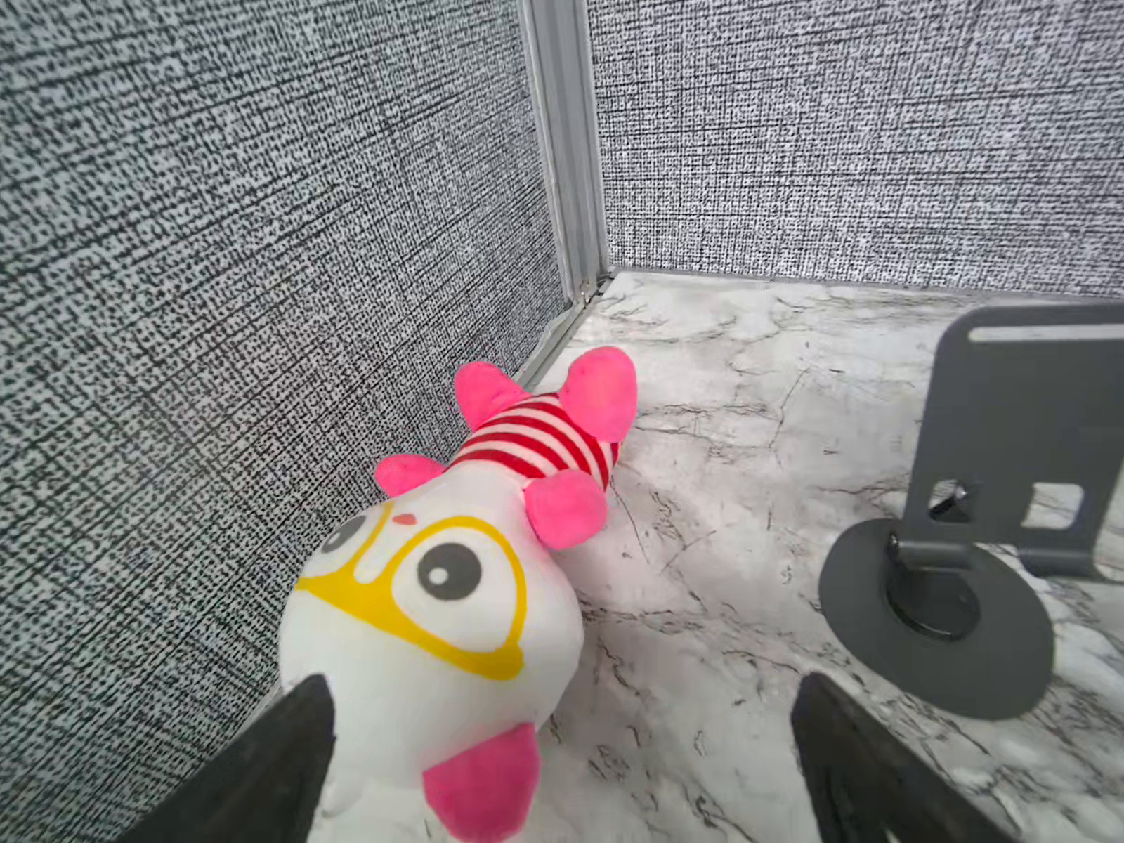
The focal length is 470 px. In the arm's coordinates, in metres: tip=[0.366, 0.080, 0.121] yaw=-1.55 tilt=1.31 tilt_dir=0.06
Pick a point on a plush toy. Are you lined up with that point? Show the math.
Plush toy: at (433, 643)
Going straight down, the gripper lands at: (607, 838)
Error right in the picture ≈ -0.047 m
Error up in the picture ≈ 0.036 m
Picture right, in the arm's axes = (cos(yaw), sin(yaw)) = (cos(-1.55), sin(-1.55)) = (0.021, -1.000)
Picture up, in the arm's axes = (-sin(yaw), cos(yaw)) = (1.000, 0.021)
Move = error right × picture right + error up × picture up = -0.047 × (0.021, -1.000) + 0.036 × (1.000, 0.021) = (0.035, 0.048) m
Target = tip + move = (0.366, 0.080) + (0.035, 0.048) = (0.401, 0.128) m
Length of the move = √(0.035² + 0.048²) = 0.059 m
Lined up (within 0.02 m)? 0.059 ≥ 0.02, so no
